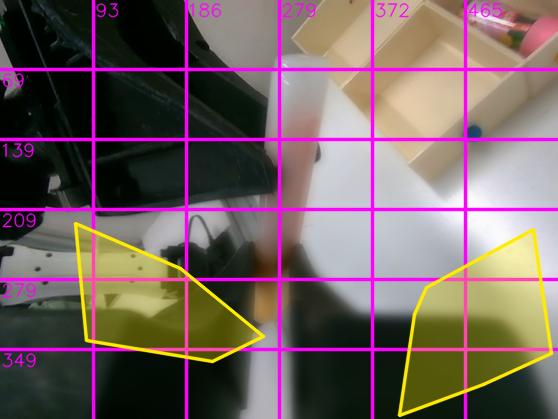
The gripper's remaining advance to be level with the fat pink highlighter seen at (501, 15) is 13.3 inches.
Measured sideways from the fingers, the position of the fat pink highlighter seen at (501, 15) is 9.8 inches right.
